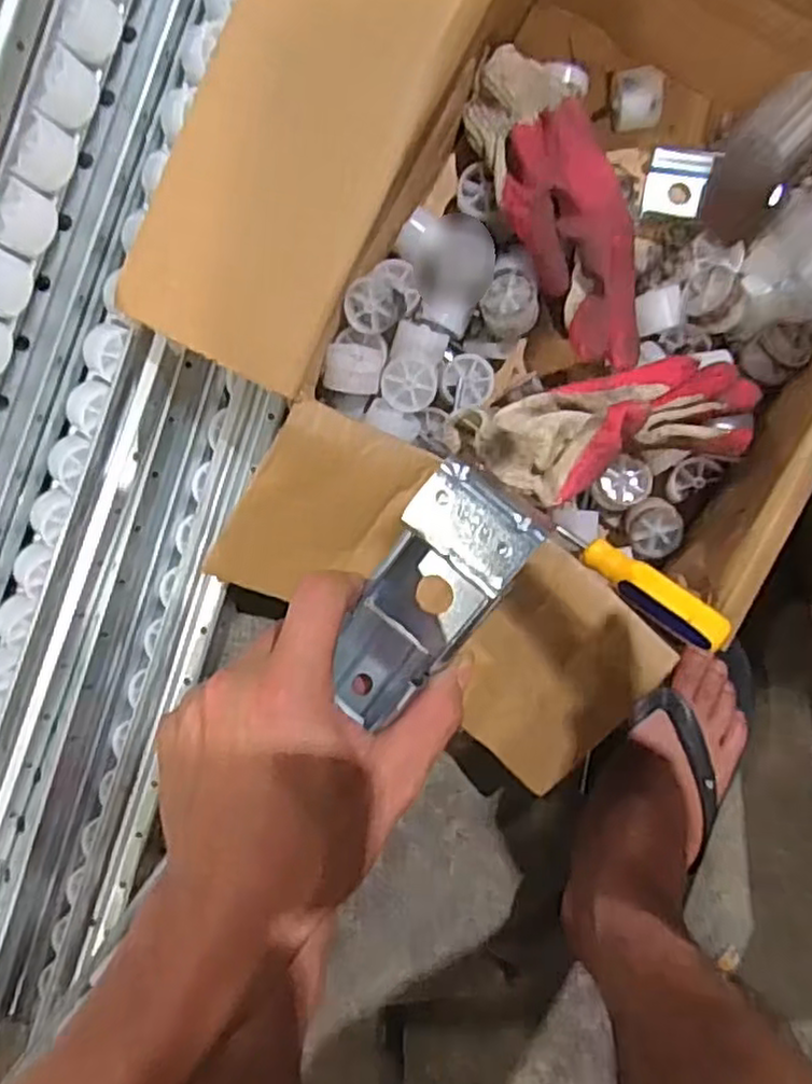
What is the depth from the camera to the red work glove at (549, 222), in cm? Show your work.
Edge pixels: (490, 55), (636, 362)
True size across the line of sight ≈ 20.8 cm
Apparent size = √((636 − 490)² + (362 − 55)²) = 340 px
Focal length ≈ 760 px
Distance from the camera = focal length × true size ÷ apparent size = 760 × 20.8 ÷ 340 = 46.5 cm
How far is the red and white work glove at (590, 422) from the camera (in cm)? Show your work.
Edge pixels: (482, 466), (760, 390)
True size across the line of sight ≈ 17.6 cm
Apparent size = √((760 − 482)² + (466 − 390)²) = 288 px
Distance from the camera = focal length × true size ÷ apparent size = 760 × 17.6 ÷ 288 = 46.4 cm
